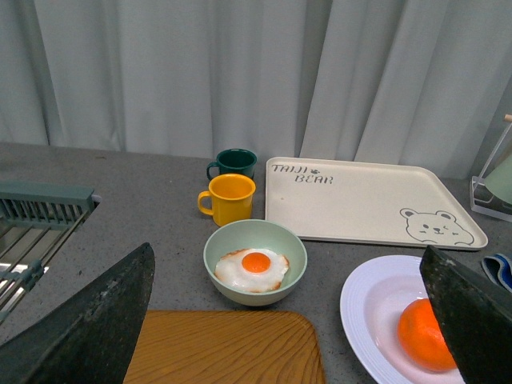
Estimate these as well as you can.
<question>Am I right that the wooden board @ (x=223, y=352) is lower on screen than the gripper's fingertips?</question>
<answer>yes</answer>
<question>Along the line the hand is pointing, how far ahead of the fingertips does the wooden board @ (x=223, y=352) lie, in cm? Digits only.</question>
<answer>13.3</answer>
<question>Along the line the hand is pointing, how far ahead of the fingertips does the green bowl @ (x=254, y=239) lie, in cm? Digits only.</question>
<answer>29.6</answer>
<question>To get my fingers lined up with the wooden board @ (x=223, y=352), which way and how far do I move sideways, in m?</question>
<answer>left: 0.044</answer>
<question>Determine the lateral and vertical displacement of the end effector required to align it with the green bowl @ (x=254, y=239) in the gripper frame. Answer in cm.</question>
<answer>left: 1.2 and down: 22.2</answer>
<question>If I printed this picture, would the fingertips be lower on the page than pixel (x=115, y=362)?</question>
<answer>no</answer>
